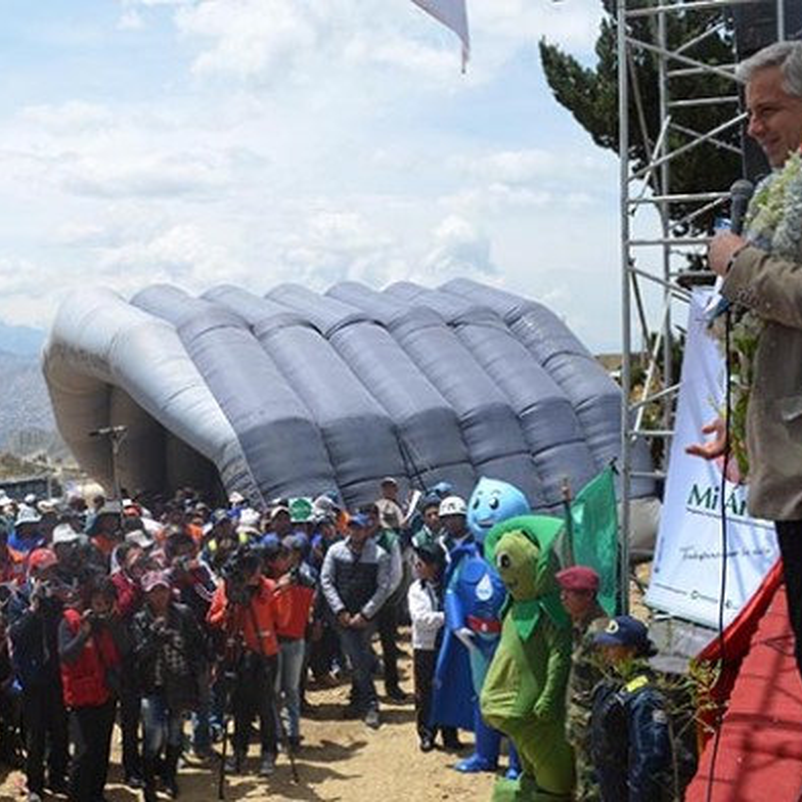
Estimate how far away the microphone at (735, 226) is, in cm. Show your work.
Opposite edges: (745, 178), (711, 323)
Real size across the view ≈ 32.2 cm
Size in pixels = √((745 − 711)² + (323 − 178)²) = 149 px
Focal length ≈ 1240 px
Distance = focal length × real size / size in pixels = 1240 × 32.2 / 149 = 268.0 cm
